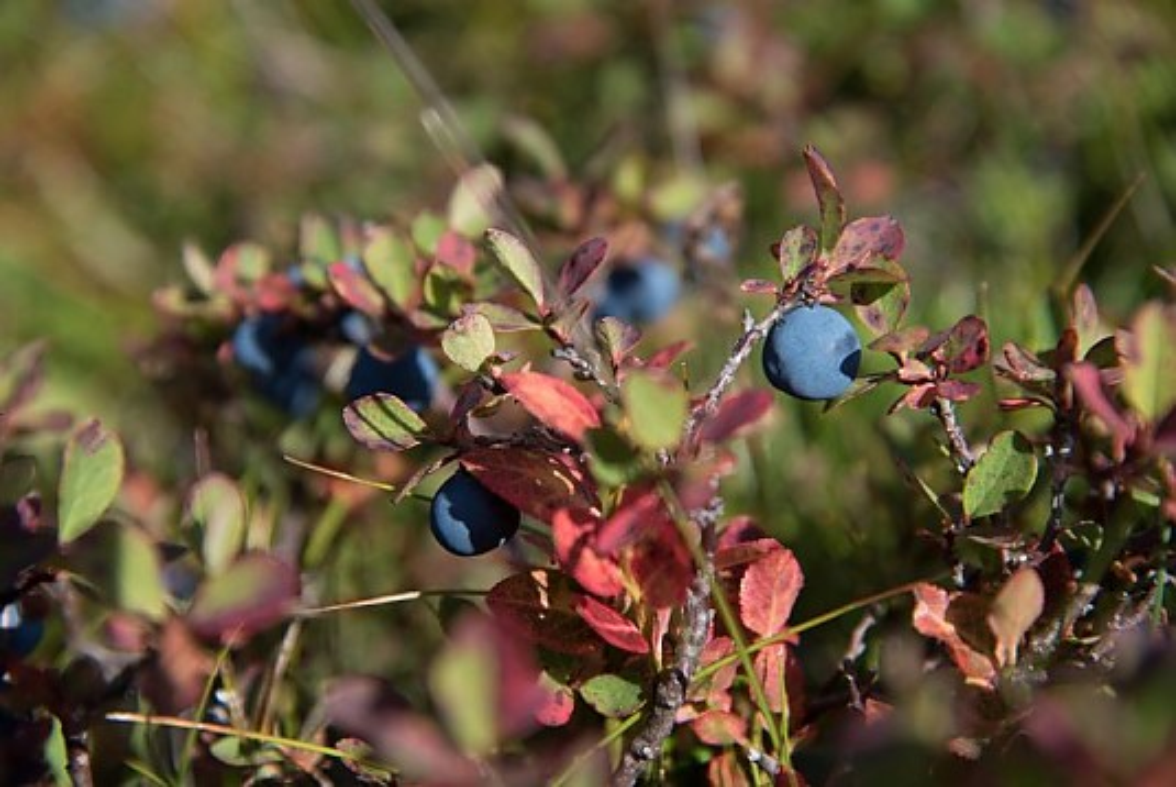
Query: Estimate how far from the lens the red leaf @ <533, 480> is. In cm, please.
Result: Approx. 19.8 centimetres
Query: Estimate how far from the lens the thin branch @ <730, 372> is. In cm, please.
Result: Approx. 19.4 centimetres
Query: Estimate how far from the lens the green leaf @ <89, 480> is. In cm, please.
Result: Approx. 20.0 centimetres
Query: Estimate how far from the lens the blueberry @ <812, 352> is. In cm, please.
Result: Approx. 20.0 centimetres
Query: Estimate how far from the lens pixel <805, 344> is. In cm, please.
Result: Approx. 20.0 centimetres
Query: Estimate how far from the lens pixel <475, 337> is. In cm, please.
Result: Approx. 19.9 centimetres
